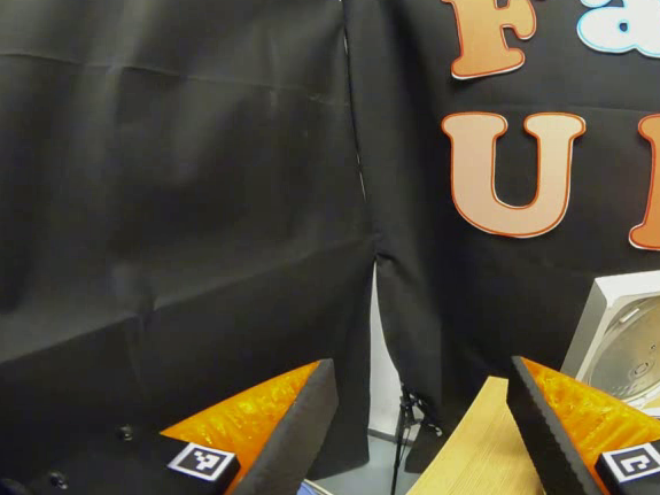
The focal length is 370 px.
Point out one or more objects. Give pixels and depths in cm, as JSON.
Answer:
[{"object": "cooker", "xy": [654, 339], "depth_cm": 28.4}]

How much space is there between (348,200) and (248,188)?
30.9 centimetres

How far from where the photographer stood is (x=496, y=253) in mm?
747

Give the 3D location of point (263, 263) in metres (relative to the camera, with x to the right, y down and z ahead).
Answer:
(-0.122, 0.034, 0.658)

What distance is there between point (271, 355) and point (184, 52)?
0.626 meters

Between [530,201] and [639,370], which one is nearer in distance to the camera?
[639,370]

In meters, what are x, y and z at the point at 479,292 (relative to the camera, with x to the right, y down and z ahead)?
(0.349, 0.127, 0.814)

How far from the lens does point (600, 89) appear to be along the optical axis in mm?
504

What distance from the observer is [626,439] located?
65 millimetres

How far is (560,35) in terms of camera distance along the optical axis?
1.709 feet

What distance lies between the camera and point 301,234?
2.438 ft

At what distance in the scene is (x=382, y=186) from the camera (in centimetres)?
88.9

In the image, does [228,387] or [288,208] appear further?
[288,208]

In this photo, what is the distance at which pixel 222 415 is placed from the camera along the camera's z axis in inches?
4.45

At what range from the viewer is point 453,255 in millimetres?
849

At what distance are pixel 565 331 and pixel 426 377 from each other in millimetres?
503

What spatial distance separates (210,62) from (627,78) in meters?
0.792

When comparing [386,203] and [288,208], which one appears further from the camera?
[386,203]
